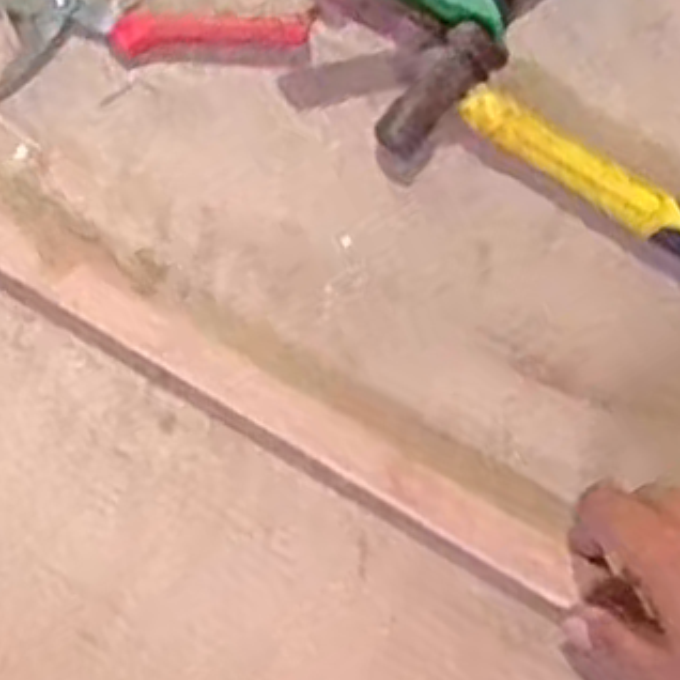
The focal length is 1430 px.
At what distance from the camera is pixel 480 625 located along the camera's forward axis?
25.22 inches

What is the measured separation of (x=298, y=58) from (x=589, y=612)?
309mm

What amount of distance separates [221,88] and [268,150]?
0.043 meters

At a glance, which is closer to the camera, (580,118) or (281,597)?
(281,597)

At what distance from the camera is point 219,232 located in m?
0.698

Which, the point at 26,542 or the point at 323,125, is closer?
the point at 26,542

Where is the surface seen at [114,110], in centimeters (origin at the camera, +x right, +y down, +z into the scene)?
(-11.4, -11.6, 71.5)

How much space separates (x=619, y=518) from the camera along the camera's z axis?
598 mm

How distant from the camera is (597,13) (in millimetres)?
746

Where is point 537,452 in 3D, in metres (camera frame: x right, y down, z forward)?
(0.090, 0.051, 0.668)

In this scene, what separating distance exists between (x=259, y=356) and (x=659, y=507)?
0.195 metres

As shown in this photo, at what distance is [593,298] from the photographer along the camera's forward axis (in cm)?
69.2

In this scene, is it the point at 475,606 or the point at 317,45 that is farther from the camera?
the point at 317,45

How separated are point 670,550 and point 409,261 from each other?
0.190m

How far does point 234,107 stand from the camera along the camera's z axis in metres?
0.722

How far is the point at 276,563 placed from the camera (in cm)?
64.8

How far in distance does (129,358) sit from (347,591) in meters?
0.148

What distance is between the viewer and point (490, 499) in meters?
0.652

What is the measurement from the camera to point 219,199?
0.704 meters

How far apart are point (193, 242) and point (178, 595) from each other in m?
0.171

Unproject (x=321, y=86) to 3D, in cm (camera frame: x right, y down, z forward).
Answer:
(-0.9, -12.9, 72.6)
